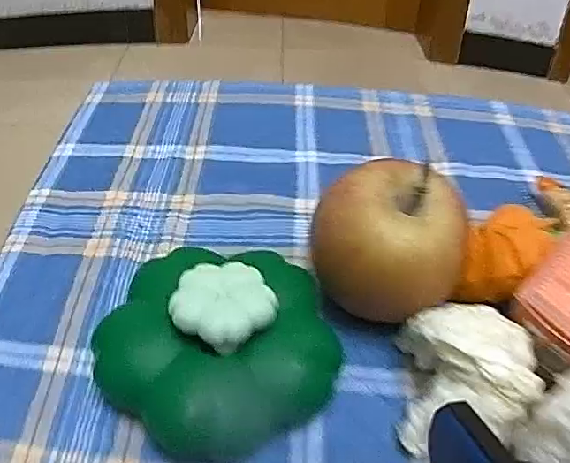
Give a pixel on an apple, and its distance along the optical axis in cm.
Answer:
(388, 239), 20.4 cm

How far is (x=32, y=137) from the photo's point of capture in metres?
1.279

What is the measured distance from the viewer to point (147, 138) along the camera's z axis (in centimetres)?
33.3

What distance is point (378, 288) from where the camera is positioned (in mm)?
208

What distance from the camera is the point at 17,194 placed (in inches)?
44.19

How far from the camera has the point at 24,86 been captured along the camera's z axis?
146.6cm

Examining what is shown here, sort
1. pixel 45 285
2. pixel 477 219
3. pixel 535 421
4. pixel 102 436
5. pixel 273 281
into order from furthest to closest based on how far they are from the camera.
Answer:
pixel 477 219 > pixel 45 285 > pixel 273 281 > pixel 102 436 > pixel 535 421

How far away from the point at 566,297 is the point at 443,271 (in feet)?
0.174

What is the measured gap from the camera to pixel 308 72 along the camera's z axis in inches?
61.33

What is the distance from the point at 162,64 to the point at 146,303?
1491mm

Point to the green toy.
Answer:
(216, 350)

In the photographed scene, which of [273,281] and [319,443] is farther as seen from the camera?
[273,281]

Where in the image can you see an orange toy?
(507, 253)

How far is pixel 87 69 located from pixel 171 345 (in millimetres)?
1555

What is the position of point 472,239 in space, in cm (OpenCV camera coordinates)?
(8.9, 0.3, 24.6)

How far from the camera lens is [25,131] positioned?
4.257 feet

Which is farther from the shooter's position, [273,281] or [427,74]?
[427,74]

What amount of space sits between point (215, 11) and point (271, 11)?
0.207m

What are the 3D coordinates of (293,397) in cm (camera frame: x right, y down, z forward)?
(0.4, 5.9, 18.9)

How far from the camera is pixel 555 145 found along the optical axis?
0.361 metres
